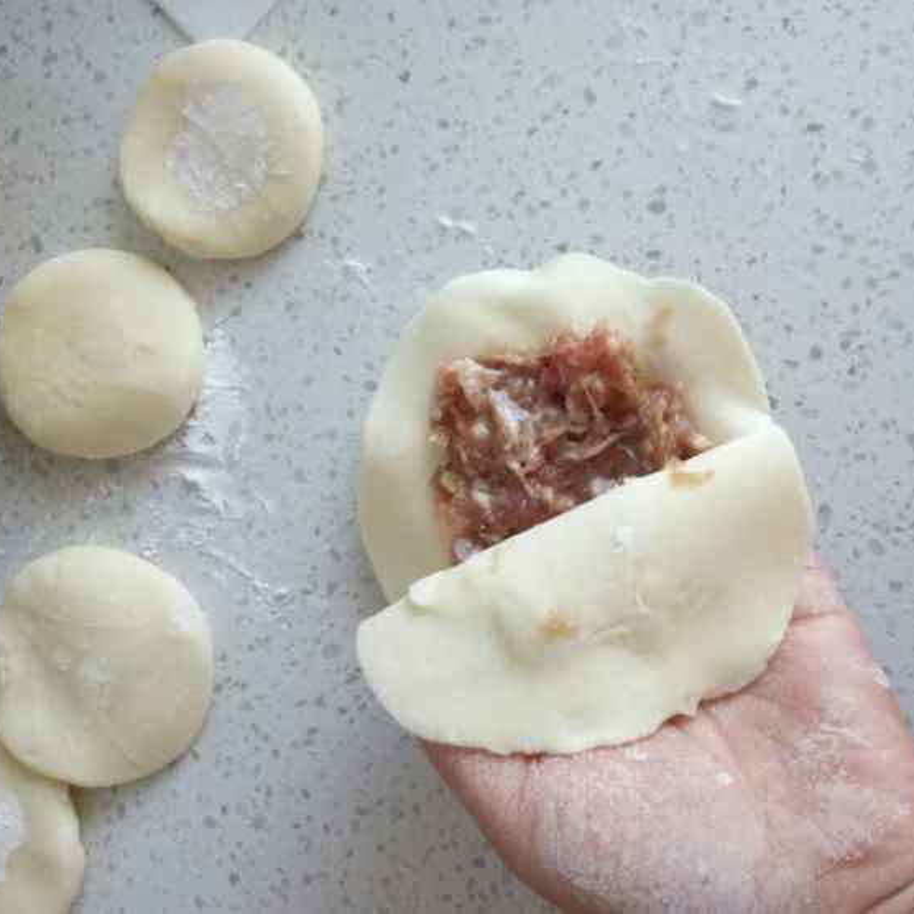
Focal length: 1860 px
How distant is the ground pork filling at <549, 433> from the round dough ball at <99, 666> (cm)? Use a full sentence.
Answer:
The round dough ball at <99, 666> and the ground pork filling at <549, 433> sit about 12.3cm from each other.
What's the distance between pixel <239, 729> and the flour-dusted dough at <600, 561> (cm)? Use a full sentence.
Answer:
The distance separating pixel <239, 729> and the flour-dusted dough at <600, 561> is roughly 11.2cm.
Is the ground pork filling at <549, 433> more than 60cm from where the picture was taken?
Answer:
No
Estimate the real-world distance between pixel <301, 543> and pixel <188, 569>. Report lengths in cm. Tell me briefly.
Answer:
The 3D distance between pixel <301, 543> and pixel <188, 569> comes to 2.9cm.
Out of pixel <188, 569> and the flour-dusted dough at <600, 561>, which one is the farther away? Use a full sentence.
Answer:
Measured from the camera, the farther of pixel <188, 569> and the flour-dusted dough at <600, 561> is pixel <188, 569>.
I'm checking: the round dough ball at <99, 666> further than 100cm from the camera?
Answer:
No
